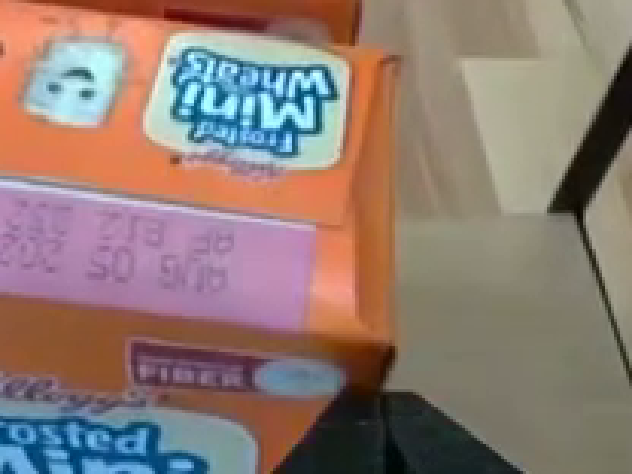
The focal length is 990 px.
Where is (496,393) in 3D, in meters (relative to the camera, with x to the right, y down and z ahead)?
(0.043, 0.037, 0.235)

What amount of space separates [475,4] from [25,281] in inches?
12.72

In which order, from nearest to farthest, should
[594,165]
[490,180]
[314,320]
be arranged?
[314,320], [594,165], [490,180]

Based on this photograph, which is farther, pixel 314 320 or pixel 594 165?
pixel 594 165

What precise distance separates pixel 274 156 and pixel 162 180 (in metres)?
0.013

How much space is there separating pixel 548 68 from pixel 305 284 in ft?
0.968

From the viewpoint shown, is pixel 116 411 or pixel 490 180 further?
pixel 490 180

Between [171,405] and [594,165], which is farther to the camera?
[594,165]

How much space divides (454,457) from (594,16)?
13.34 inches

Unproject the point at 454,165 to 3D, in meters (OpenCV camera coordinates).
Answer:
(0.047, -0.024, 0.338)

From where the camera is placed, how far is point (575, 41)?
1.262 feet

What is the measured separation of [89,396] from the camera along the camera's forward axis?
111 millimetres

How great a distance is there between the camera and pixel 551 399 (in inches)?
9.27

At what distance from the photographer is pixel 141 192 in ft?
0.340

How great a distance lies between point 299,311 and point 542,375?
0.154 meters

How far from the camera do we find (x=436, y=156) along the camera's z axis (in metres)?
0.340

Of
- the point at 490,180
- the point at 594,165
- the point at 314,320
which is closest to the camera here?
the point at 314,320

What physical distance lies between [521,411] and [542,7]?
21.3 cm

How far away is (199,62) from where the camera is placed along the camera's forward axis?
11.5 centimetres

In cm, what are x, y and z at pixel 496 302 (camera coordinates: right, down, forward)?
(4.6, 1.7, 25.1)

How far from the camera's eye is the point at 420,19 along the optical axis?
1.254 feet

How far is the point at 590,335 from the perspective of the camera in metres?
0.247

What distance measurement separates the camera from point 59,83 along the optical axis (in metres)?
0.111
